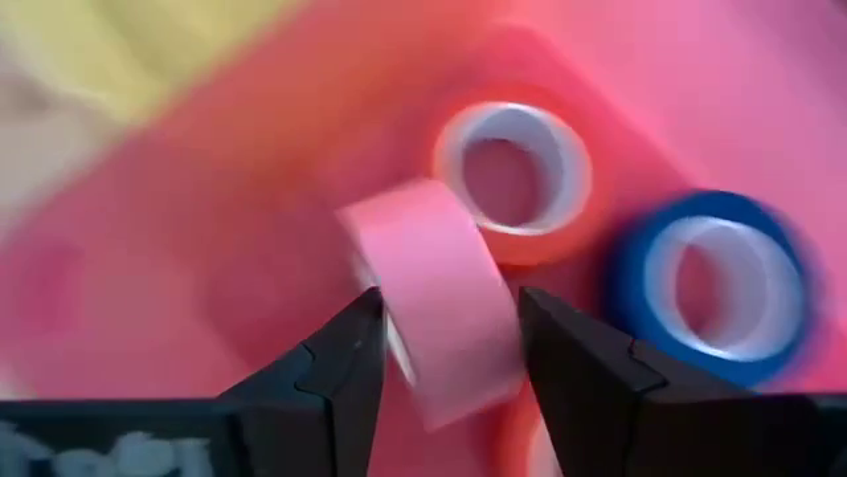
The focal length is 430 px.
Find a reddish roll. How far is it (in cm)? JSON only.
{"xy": [515, 164], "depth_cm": 15.9}
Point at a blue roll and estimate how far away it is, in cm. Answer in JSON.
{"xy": [715, 284], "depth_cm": 16.0}
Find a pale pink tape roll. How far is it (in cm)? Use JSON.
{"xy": [437, 312], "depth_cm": 10.3}
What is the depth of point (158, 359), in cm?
14.4
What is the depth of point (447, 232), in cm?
11.0
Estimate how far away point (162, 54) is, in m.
0.162
